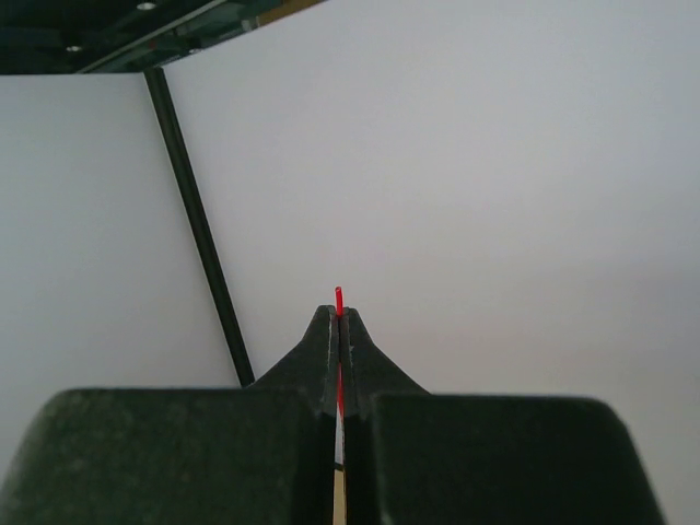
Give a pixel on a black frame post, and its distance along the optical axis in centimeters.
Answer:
(197, 219), 104.0 centimeters

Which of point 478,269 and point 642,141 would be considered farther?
point 478,269

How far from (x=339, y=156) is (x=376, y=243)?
0.527 ft

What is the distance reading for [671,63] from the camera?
17.27 inches

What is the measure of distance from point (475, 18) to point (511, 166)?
0.624 ft

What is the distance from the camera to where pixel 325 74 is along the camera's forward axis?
0.687 metres

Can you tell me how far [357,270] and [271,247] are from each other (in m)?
0.229

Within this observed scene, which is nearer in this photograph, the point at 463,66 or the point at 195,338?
the point at 463,66

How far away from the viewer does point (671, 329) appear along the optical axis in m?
0.529

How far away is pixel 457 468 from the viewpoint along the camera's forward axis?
0.030 metres

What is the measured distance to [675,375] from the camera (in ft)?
1.791

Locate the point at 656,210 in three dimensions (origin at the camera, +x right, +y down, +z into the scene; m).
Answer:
(0.351, -0.063, 0.490)

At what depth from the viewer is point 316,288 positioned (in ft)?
2.929

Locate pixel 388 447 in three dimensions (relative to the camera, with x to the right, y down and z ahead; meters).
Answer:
(0.003, 0.013, 0.031)

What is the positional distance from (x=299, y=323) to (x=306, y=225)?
0.252 m

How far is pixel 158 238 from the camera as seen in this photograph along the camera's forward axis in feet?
3.208

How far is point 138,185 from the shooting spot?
0.934 meters
